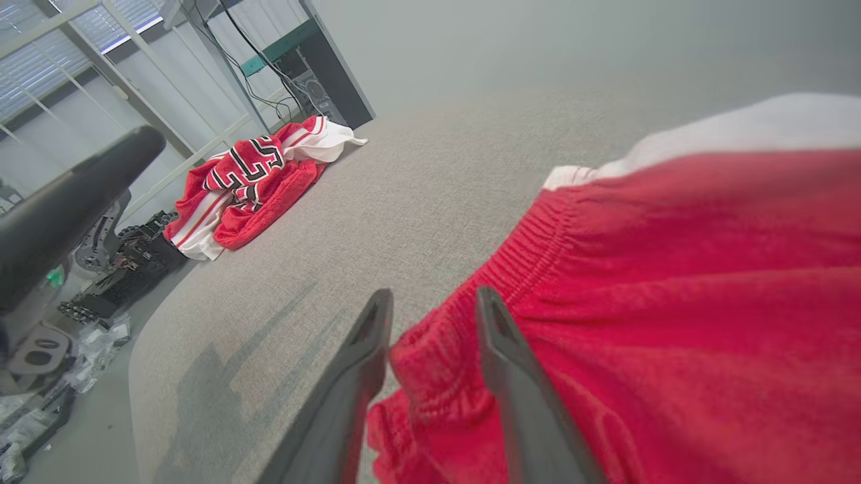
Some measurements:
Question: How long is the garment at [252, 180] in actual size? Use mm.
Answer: Roughly 252 mm.

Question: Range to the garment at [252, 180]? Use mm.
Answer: Approximately 378 mm.

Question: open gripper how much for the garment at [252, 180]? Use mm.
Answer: Looks like 96 mm.

